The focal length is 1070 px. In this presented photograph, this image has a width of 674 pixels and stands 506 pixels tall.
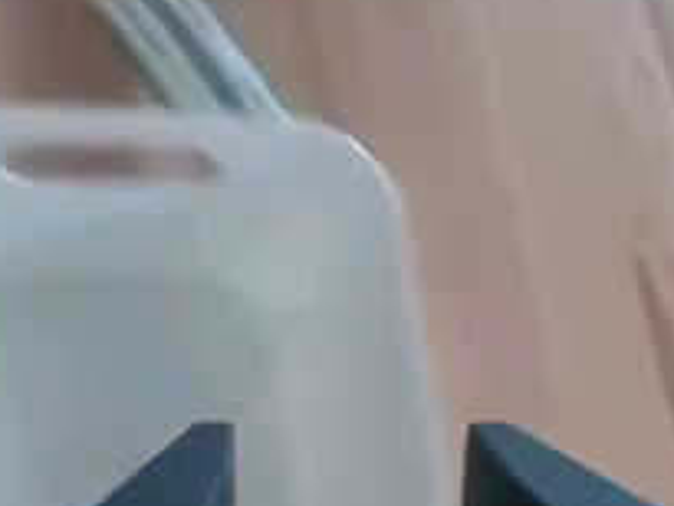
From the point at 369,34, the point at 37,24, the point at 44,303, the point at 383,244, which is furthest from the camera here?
the point at 369,34

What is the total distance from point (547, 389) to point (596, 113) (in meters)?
0.123

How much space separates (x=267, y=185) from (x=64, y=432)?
0.302 ft

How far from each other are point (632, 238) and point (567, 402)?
0.077 m

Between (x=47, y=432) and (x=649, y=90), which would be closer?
(x=47, y=432)

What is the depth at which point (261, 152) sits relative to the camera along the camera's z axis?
284mm

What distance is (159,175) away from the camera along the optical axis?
11.74 inches

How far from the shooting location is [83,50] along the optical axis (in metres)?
0.366

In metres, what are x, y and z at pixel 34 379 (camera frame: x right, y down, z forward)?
(-0.088, 0.037, 0.308)

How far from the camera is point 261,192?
0.301m

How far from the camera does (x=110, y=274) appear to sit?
0.327m

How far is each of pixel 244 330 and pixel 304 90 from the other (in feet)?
0.325

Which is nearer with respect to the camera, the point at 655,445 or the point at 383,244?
the point at 383,244

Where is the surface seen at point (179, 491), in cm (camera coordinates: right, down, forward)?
(-1.3, 2.0, 8.7)

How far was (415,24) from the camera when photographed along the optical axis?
42.1 cm

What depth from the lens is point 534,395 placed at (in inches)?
14.32

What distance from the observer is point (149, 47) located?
37.6 centimetres

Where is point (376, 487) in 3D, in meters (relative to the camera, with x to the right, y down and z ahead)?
(0.010, 0.061, 0.280)

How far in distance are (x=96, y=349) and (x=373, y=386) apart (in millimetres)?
89

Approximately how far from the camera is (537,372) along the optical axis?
0.368 metres

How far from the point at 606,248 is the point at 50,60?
20.9 cm

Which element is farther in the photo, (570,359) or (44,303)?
(570,359)

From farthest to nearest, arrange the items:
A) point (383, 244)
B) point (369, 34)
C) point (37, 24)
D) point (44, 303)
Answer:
point (369, 34), point (37, 24), point (44, 303), point (383, 244)
